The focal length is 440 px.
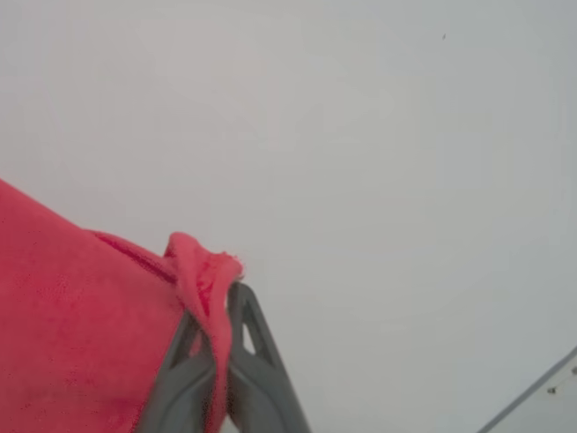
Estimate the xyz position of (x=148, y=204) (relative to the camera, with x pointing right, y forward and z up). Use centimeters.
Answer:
(-12.3, 37.3, 1.1)

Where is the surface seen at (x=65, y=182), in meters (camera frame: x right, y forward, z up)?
(-0.197, 0.362, 0.030)

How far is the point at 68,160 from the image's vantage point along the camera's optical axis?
1.152ft

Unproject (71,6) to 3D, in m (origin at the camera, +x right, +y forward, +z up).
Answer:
(-0.151, 0.286, 0.148)

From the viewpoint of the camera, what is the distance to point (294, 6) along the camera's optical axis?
289 mm

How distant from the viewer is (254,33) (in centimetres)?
29.8

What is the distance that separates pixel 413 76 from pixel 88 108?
0.24 meters

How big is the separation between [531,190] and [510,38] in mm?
120

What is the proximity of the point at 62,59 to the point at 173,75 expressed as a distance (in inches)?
3.39

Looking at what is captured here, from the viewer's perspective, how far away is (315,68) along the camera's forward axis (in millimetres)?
311

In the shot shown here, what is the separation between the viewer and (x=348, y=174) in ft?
1.16

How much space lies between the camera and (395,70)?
0.31m

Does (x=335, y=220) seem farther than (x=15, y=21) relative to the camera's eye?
Yes

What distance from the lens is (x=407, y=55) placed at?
0.31 metres

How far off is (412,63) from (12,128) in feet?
1.03

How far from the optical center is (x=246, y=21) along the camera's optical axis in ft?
0.96

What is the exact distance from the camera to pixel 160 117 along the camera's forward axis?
33.0 centimetres

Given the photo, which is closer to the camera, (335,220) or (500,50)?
(500,50)

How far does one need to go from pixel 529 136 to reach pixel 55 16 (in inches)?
13.61

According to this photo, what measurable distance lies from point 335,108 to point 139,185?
0.17 m

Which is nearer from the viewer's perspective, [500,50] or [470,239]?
[500,50]
